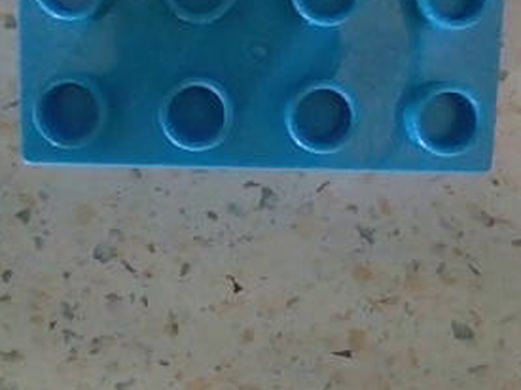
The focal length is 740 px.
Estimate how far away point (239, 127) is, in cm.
9.7
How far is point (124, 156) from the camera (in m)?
0.097
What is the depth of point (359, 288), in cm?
12.2
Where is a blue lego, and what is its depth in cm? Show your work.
Location: (262, 70)
Opposite edges: (19, 43), (498, 52)
Size in pixels = √((498 − 19)² + (52 − 43)²) = 479 px
True size ≈ 6.2 cm
Depth = focal length × true size ÷ size in pixels = 740 × 6.2 ÷ 479 = 9.6 cm
